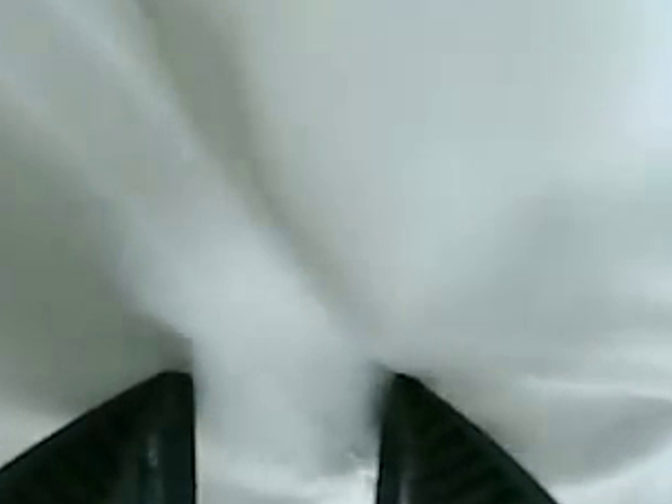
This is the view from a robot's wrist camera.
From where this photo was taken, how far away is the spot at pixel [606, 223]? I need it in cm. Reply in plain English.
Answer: Close to 12.2 cm.
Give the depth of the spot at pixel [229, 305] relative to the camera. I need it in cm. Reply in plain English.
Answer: Looks like 12.6 cm.
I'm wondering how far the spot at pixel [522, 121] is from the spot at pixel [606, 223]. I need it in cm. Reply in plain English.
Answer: Estimated: 1.6 cm.
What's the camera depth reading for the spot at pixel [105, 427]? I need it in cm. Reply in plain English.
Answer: 11.9 cm or so.
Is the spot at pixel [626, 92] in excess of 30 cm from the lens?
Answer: No.
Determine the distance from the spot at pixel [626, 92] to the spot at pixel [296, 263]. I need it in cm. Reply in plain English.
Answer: About 4.3 cm, straight-line.
